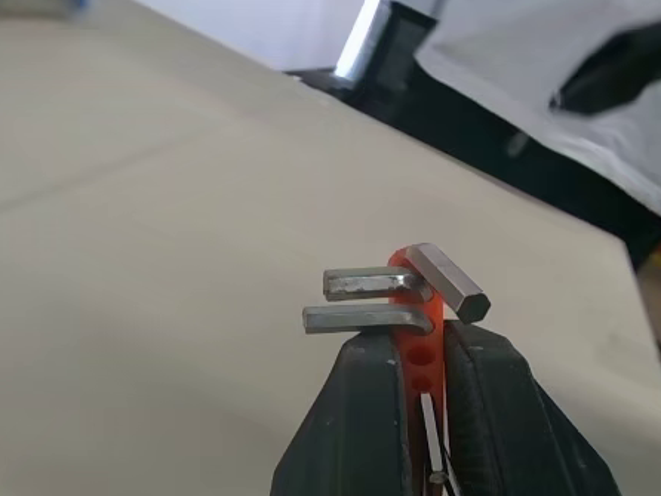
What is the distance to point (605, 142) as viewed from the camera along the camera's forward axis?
0.656 m

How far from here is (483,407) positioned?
6.8 centimetres

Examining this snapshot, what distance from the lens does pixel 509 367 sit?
0.245 ft

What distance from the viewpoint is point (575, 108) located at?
22.2 centimetres

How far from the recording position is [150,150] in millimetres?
406

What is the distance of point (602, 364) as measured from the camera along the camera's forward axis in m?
0.395

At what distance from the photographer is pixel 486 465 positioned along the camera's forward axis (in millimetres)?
62

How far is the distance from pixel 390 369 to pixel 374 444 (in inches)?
0.55

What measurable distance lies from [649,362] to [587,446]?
430 mm

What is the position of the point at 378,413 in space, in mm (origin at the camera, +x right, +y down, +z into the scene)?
(6, 20, 68)

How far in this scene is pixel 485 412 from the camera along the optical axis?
2.66 inches

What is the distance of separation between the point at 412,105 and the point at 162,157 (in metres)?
0.445

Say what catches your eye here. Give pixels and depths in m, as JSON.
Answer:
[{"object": "orange block", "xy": [423, 378], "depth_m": 0.090}]

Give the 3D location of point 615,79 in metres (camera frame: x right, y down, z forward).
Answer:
(0.104, -0.061, 0.212)
